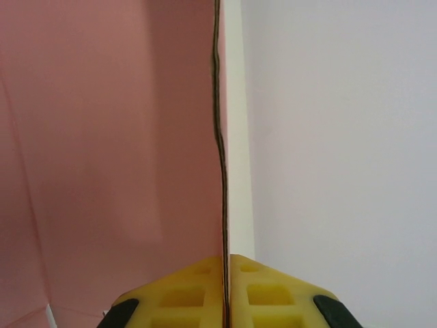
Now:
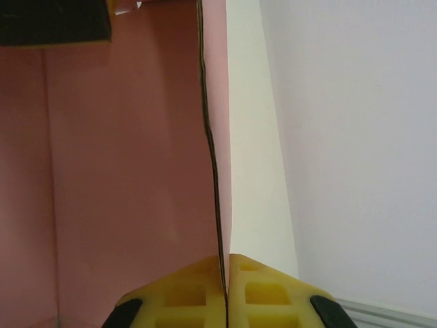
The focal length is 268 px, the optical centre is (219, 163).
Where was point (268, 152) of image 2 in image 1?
[236, 154]
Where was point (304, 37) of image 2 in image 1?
[282, 42]
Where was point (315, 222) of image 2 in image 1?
[277, 231]
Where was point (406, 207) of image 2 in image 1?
[364, 221]
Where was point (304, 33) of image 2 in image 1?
[283, 38]
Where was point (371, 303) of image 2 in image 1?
hidden
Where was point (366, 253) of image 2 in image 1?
[323, 265]
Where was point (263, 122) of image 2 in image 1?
[233, 123]
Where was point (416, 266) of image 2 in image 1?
[368, 280]
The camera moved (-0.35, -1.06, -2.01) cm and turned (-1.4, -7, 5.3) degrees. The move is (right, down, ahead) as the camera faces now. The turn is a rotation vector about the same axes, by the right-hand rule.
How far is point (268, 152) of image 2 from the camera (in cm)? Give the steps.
Match in image 1: (236, 154)
Lens distortion: small
Without the rotation = (236, 154) rotated by (1.4, 7, -5.3) degrees = (268, 144)
Shift in y = 144 - 152 = -8 px, too small to triangulate
Depth ~ 44.0 cm
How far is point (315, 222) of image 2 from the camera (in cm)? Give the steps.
Match in image 1: (277, 231)
Lens distortion: small
Without the rotation = (277, 231) rotated by (1.4, 7, -5.3) degrees = (318, 219)
Shift in x = 318 - 315 = 3 px, too small to triangulate
Depth ~ 51.9 cm
